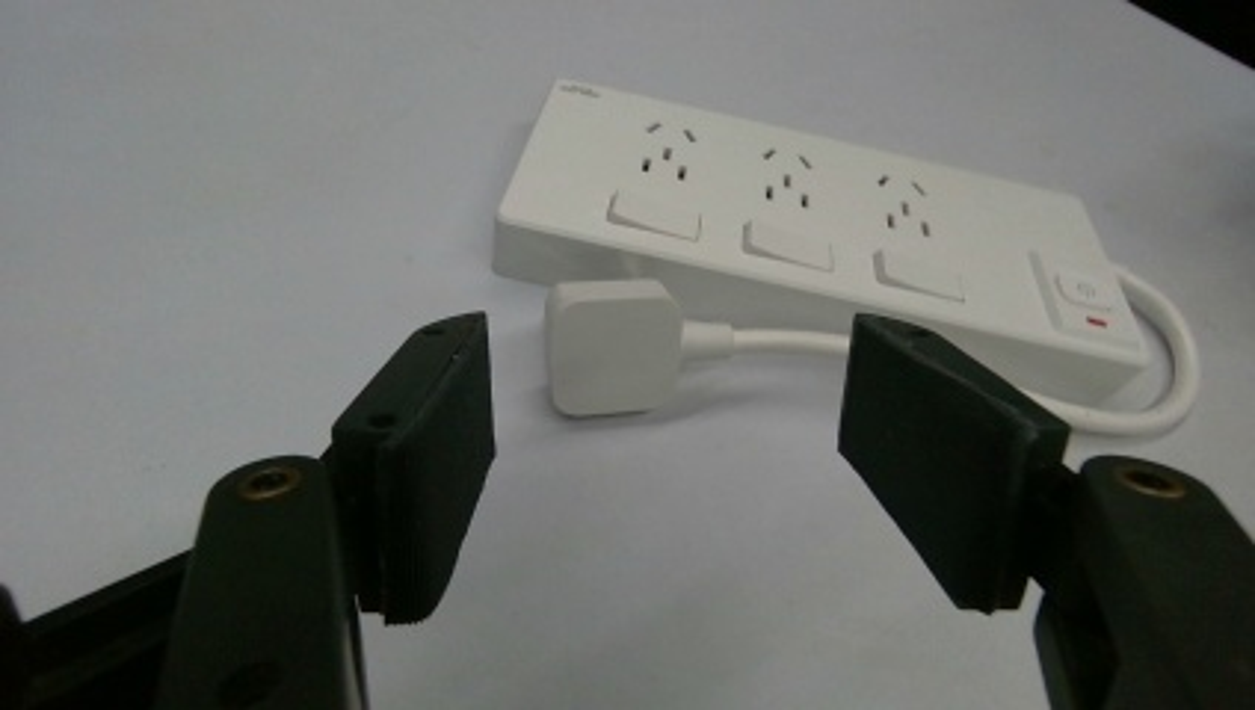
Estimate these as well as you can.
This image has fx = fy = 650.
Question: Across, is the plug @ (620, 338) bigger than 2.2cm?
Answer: yes

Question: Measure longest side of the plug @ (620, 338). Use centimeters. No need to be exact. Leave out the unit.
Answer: 5

